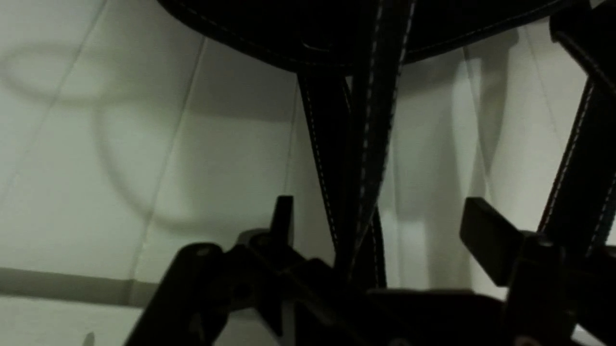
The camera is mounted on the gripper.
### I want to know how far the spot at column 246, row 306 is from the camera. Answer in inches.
around 4.6 inches

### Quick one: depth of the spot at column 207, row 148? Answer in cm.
around 24.8 centimeters

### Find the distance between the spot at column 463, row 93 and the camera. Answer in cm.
around 33.0 centimeters

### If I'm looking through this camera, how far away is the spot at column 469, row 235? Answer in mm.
around 155 millimeters

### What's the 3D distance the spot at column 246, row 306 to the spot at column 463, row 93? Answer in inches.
around 11.6 inches

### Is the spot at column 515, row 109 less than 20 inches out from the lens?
yes

